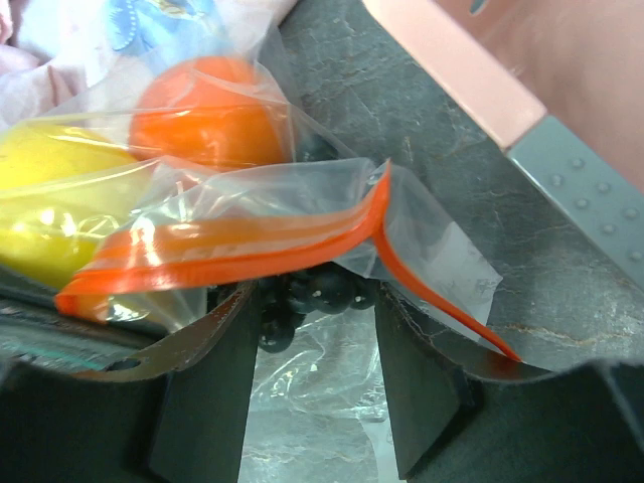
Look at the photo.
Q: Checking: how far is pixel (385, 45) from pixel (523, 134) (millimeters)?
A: Looks like 122 millimeters.
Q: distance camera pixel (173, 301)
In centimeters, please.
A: It's roughly 12.3 centimeters from the lens.
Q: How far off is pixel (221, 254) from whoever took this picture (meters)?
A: Pixel (221, 254) sits about 0.099 meters away.
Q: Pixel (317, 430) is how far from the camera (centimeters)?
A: The camera is 20.4 centimeters from pixel (317, 430).
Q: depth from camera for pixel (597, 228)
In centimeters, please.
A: Roughly 7.2 centimeters from the viewpoint.
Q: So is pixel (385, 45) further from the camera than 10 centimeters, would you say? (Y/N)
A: Y.
